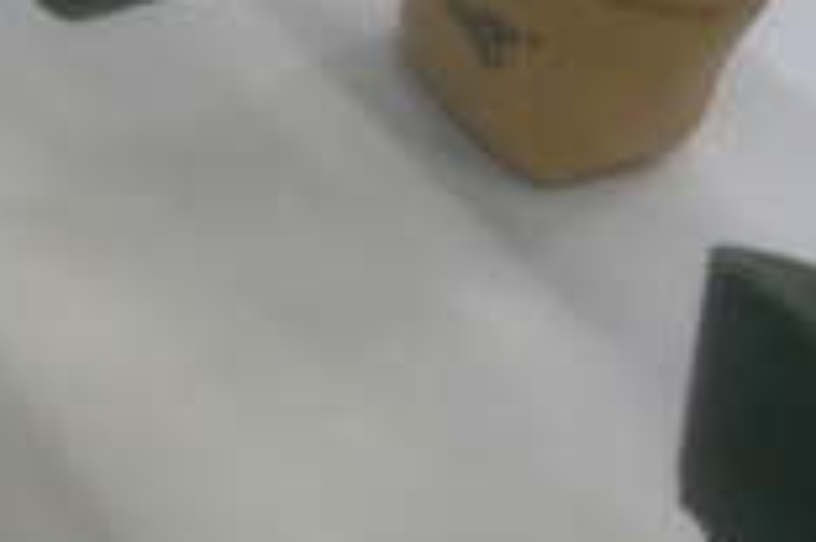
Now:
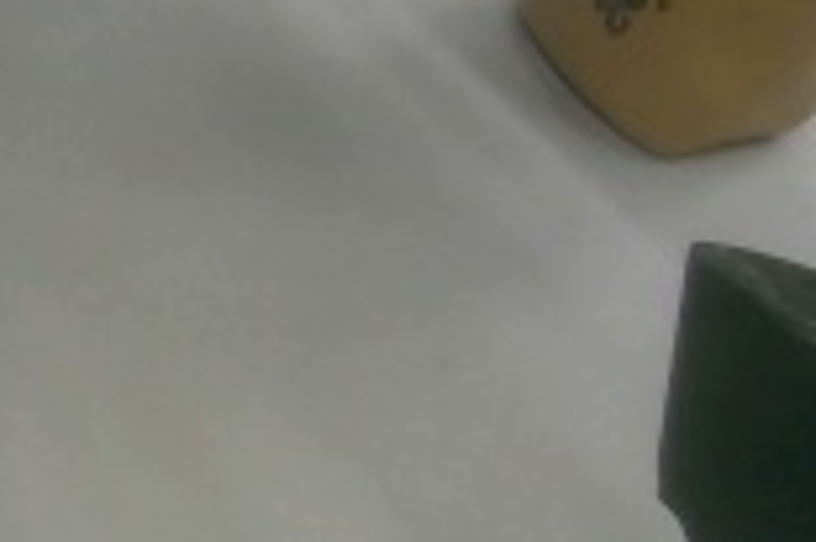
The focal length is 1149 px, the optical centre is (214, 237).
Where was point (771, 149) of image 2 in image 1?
[651, 173]
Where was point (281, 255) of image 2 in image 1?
[172, 308]
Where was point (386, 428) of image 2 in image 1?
[280, 479]
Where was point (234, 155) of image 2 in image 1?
[123, 208]
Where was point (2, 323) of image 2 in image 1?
out of view
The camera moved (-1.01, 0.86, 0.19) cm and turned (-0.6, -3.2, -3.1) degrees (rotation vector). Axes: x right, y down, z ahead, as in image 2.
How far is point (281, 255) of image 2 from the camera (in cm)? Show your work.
Same point in image 1: (172, 308)
Lens distortion: small
Without the rotation = (172, 308) rotated by (0.6, 3.2, 3.1) degrees = (233, 295)
Shift in x = 233 - 281 = -48 px
Pixels from centre = 233 - 214 = 19 px
Depth = (focal length × move right - pixels from centre × move ahead) / shift = (1149 × (-1.01) - 19 × 0.19) / (-48) = (-1160.49 - 3.61) / (-48) = -1164.1 / (-48) = 24.3 cm
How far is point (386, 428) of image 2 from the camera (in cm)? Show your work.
Same point in image 1: (280, 479)
Lens distortion: small
Without the rotation = (280, 479) rotated by (0.6, 3.2, 3.1) degrees = (331, 472)
Shift in x = 331 - 386 = -55 px
Pixels from centre = 331 - 214 = 117 px
Depth = (focal length × move right - pixels from centre × move ahead) / shift = (1149 × (-1.01) - 117 × 0.19) / (-55) = (-1160.49 - 22.23) / (-55) = -1182.72 / (-55) = 21.5 cm
